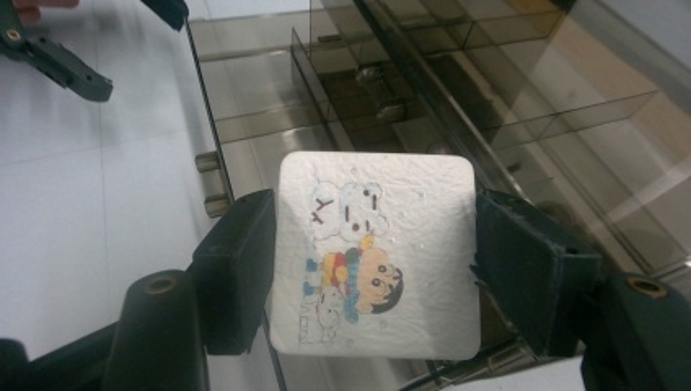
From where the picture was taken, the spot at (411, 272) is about 3.4 inches away.
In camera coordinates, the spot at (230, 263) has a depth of 2.6 inches.
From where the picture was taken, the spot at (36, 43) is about 7.2 inches away.
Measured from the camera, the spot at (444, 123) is 5.0 inches away.
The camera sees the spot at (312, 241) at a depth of 3.5 inches.
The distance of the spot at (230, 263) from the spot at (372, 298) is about 1.4 inches.
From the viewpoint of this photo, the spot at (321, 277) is 3.4 inches away.
